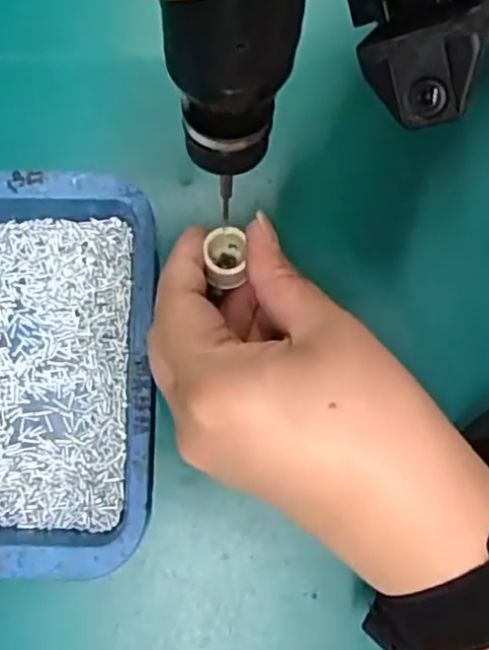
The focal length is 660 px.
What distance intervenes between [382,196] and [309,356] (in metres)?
0.116

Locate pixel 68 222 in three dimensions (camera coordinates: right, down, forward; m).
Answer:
(-0.075, -0.044, 0.278)

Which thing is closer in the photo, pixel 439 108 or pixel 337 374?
pixel 439 108

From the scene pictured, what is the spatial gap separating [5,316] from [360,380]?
15.2cm

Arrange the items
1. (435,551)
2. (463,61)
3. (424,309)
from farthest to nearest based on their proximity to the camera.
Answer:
(424,309) → (435,551) → (463,61)

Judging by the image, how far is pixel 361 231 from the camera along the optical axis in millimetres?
296

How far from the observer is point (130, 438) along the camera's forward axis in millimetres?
248

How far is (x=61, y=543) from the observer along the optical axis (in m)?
0.242

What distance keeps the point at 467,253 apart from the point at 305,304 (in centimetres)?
10.8

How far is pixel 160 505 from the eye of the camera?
0.873 ft

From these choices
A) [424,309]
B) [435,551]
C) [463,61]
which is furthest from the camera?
[424,309]

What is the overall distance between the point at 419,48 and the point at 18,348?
0.614 ft

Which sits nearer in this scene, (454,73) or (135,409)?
(454,73)

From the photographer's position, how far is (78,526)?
10.02 inches

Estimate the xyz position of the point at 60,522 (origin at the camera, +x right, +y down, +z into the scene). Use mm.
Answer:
(-73, 78, 255)

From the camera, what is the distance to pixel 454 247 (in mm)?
301

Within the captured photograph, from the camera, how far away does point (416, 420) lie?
0.207m

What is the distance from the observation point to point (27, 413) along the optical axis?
266 millimetres

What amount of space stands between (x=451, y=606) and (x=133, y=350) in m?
0.141

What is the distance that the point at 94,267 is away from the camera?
27.5cm

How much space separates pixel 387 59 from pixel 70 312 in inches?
6.17

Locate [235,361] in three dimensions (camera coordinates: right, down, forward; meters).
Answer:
(-0.003, 0.011, 0.205)

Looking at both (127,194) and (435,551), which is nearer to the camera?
(435,551)
